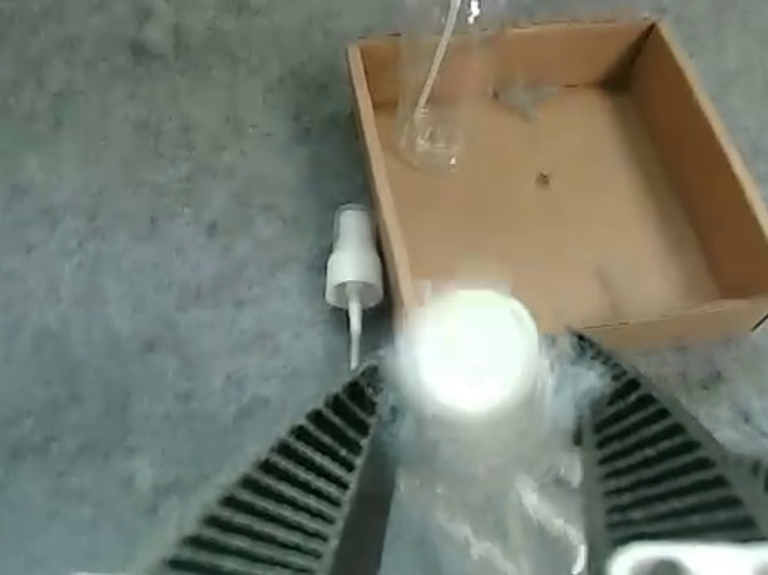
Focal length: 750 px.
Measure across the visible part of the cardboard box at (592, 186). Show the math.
Actual span ≈ 18.9 cm
Opposite edges: (374, 204), (749, 174)
Apparent span = √((749 − 374)² + (204 − 174)²) = 376 px
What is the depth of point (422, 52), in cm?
35.6
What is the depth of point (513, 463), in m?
0.121
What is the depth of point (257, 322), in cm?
36.1
